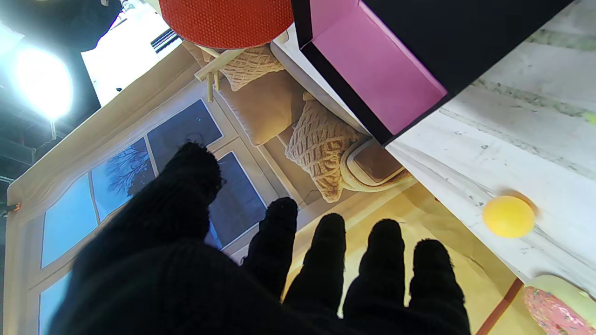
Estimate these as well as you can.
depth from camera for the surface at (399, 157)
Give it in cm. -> About 43.8 cm.
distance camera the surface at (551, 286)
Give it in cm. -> About 27.0 cm.
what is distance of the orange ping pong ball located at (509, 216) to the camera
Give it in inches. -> About 9.3 in.
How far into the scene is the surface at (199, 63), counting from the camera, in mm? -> About 895 mm.
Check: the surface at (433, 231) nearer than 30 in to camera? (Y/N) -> Y.
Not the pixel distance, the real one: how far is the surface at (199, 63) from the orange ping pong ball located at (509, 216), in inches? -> About 37.4 in.
